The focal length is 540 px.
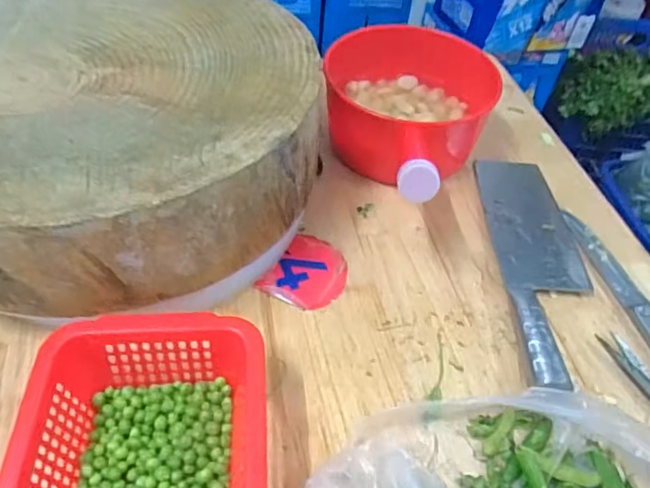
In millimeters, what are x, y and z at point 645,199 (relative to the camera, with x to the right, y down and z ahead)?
(824, -113, 1399)

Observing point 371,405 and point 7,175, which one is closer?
point 7,175

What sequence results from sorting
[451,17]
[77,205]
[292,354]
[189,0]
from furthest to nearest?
[451,17] > [189,0] > [292,354] > [77,205]

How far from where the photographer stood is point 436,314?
524 mm

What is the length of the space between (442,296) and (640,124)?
1.318 meters

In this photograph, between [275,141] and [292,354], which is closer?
[275,141]

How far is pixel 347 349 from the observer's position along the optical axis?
1.625ft

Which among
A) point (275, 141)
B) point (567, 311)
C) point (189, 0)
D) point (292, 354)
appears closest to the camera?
point (275, 141)

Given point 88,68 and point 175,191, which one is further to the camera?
point 88,68

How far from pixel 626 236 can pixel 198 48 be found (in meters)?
0.508

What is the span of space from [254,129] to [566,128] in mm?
1349

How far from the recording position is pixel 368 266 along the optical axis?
55.8 cm

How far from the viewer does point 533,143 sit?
717 mm

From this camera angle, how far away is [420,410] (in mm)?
456

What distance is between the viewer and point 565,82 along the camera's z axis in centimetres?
151.2

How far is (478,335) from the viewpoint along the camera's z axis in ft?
1.680

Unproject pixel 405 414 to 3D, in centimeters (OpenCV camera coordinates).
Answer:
(6.7, 14.2, 45.3)

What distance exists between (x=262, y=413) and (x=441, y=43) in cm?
51.4

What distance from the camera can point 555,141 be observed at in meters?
0.724

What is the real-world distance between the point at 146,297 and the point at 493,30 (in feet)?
3.493

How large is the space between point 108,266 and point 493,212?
1.352 ft

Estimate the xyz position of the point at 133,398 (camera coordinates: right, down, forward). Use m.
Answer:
(-0.152, 0.123, 0.433)

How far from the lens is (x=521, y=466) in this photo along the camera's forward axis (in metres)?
0.417
